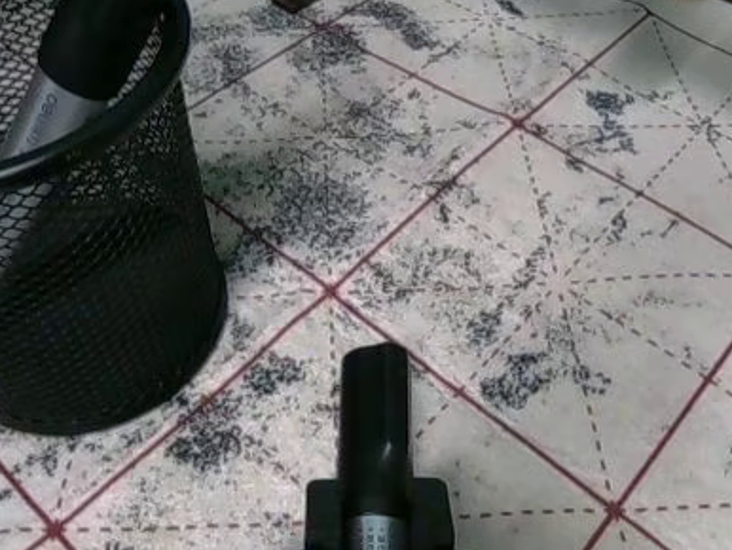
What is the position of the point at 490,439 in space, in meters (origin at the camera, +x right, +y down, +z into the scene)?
(0.033, 0.044, 0.204)

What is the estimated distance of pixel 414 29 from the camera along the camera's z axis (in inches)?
12.39

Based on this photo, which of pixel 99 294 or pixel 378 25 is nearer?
pixel 99 294

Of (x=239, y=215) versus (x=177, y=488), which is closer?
(x=177, y=488)

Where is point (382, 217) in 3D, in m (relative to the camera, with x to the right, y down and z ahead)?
(0.005, -0.019, 0.250)

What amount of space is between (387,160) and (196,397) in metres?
0.110

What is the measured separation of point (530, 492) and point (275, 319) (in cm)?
8.7

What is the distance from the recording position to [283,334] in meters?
0.222

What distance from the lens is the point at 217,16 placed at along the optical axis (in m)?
0.320

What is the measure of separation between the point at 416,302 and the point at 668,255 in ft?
0.274

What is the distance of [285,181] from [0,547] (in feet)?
0.465

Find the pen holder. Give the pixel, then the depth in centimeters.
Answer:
(63, 304), 16.5 centimeters

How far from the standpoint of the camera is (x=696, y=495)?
195mm

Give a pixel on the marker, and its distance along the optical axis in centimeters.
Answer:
(378, 458), 16.3 centimeters

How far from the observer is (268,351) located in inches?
8.61

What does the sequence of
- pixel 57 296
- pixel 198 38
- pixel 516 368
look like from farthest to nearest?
1. pixel 198 38
2. pixel 516 368
3. pixel 57 296

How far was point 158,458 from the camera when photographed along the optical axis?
0.198 metres

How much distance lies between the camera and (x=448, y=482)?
19.6 centimetres

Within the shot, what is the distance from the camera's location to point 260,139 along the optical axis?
0.895ft
